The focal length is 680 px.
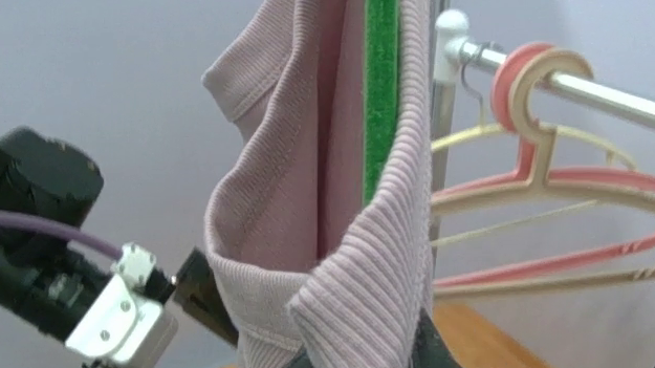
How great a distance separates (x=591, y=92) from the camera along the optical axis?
521 mm

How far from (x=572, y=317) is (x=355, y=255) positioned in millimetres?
974

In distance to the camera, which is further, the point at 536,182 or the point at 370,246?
the point at 536,182

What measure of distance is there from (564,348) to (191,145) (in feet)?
2.076

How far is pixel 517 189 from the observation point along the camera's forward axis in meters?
0.589

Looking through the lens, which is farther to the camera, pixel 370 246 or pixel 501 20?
pixel 501 20

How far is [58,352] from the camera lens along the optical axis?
37.80 inches

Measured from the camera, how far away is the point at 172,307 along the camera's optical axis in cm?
102.5

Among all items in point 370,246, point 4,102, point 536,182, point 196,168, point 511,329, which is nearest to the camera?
point 370,246

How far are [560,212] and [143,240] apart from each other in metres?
0.594

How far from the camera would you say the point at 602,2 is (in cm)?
83.4

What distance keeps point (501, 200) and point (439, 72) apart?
0.448ft

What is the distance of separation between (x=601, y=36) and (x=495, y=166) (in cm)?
27.0

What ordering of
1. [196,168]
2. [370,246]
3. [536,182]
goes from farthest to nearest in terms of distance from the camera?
[196,168] > [536,182] > [370,246]

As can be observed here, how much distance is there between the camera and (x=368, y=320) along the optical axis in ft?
0.313

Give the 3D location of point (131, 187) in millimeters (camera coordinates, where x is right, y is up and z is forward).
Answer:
(-260, -6, 926)

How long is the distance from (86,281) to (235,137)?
0.536 m

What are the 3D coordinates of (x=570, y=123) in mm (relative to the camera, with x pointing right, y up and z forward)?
(334, 83, 915)

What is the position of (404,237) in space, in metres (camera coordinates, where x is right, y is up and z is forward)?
(0.012, -0.008, 0.100)

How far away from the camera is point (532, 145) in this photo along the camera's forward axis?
0.586m

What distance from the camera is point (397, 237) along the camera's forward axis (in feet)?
0.326

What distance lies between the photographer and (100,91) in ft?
2.821
